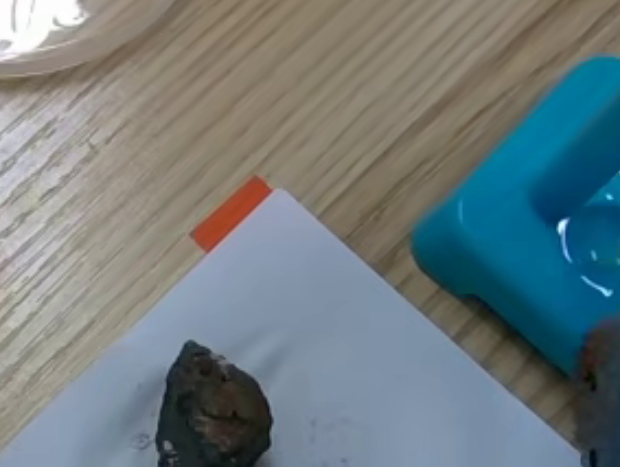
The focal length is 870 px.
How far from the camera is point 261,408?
0.139 m

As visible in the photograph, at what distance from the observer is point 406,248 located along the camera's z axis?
0.580ft

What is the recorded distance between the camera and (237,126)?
0.595 feet

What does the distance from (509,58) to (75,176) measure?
0.319ft

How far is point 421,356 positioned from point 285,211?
0.038 metres

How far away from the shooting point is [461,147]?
0.620ft

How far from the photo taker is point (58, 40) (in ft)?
0.596

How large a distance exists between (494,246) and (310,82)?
53 millimetres

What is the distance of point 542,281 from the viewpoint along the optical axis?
16.5 centimetres

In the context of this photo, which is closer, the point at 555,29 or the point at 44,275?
the point at 44,275

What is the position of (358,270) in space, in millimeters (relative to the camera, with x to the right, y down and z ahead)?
(9, 8, 171)

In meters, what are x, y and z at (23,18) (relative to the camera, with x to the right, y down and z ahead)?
(-0.061, -0.046, 0.182)

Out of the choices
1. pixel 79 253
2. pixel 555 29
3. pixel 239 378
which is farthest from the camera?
pixel 555 29

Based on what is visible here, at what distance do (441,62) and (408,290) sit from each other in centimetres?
5.4

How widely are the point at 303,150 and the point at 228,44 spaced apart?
0.095ft

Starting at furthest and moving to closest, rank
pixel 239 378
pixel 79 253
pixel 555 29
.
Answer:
pixel 555 29 > pixel 79 253 > pixel 239 378

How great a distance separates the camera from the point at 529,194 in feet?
0.558

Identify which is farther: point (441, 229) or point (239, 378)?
point (441, 229)

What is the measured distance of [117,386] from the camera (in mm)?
153

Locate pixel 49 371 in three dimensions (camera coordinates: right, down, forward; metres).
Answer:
(-0.048, 0.025, 0.152)

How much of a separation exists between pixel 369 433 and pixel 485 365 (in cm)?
2.7

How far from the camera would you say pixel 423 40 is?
0.199 meters

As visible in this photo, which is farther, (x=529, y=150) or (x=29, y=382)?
(x=529, y=150)
